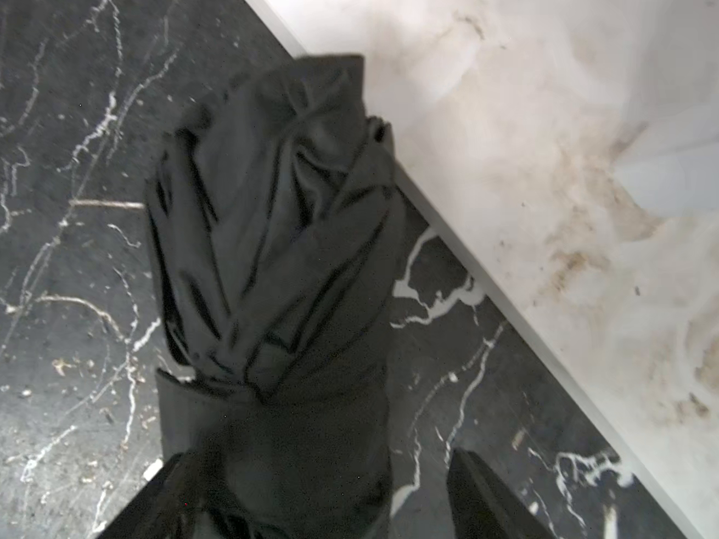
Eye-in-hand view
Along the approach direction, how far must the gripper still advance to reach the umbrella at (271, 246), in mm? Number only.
14
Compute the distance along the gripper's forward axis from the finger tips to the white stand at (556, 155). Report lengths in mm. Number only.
79
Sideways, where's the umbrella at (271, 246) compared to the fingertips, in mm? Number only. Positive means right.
-13
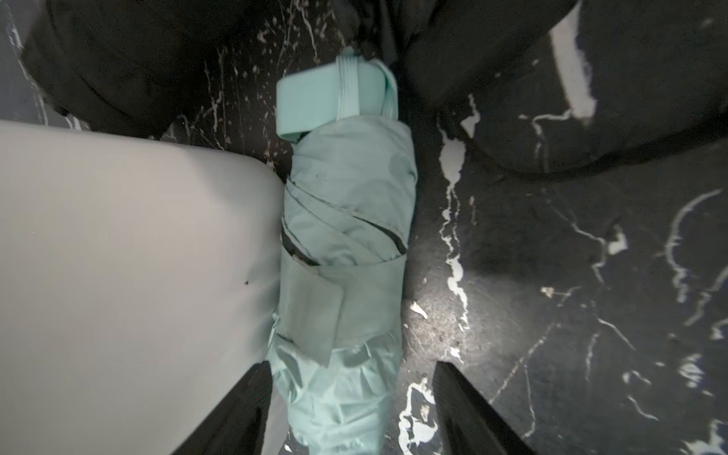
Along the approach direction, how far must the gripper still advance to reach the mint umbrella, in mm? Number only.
26
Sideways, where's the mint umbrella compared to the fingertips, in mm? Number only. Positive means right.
-5
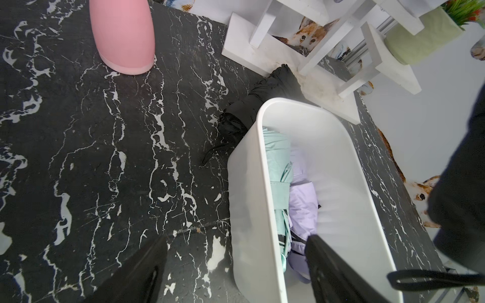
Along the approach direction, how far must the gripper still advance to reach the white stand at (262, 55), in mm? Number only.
425
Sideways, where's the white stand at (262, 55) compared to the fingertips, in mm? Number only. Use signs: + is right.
+65
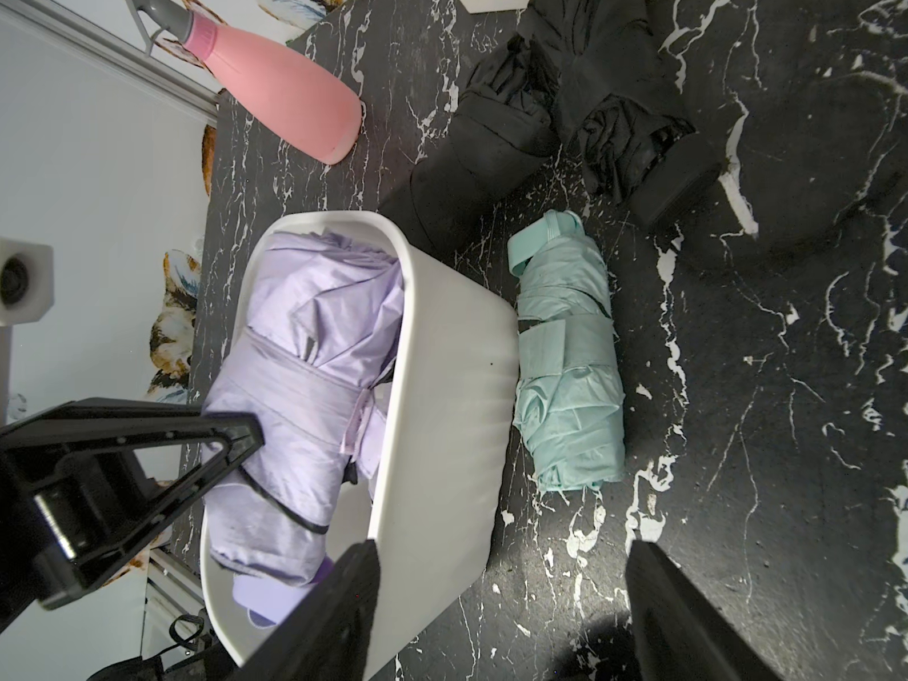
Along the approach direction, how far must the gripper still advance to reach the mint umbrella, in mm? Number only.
129
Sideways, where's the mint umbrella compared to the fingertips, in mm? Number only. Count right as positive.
+33
